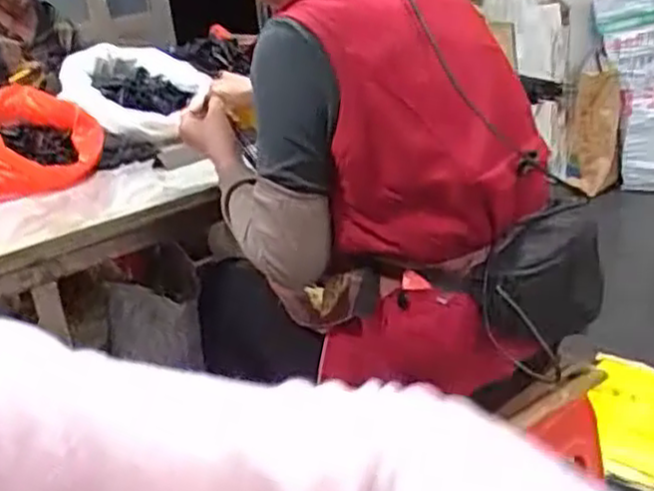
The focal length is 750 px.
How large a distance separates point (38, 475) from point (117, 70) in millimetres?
1443

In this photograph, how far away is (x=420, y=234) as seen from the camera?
856mm

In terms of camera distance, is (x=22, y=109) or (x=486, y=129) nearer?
(x=486, y=129)

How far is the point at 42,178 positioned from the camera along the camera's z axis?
1.20 metres

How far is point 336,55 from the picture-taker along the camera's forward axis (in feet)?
2.79

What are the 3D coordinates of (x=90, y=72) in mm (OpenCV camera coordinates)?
(-488, -357, 1565)

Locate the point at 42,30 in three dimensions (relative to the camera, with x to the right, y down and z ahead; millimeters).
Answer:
(-835, -631, 2233)

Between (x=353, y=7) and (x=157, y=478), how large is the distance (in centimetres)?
71.8

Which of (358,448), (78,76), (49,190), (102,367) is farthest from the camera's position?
(78,76)

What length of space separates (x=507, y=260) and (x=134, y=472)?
69.5 centimetres

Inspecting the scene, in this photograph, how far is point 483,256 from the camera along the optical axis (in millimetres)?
865

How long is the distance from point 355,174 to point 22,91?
0.81m

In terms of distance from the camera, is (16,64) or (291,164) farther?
(16,64)

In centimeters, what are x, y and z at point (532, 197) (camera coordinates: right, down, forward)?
(25.3, -5.9, 90.7)

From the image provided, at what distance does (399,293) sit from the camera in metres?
0.89

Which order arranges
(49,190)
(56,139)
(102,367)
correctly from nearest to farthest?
1. (102,367)
2. (49,190)
3. (56,139)

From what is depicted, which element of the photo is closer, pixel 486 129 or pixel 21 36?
pixel 486 129

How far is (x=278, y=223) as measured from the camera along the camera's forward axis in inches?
35.55

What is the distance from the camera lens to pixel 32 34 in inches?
84.71

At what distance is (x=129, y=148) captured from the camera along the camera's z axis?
1.34 meters

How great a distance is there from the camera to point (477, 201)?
0.85 meters

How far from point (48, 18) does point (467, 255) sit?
187.6 centimetres

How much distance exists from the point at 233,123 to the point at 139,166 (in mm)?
276
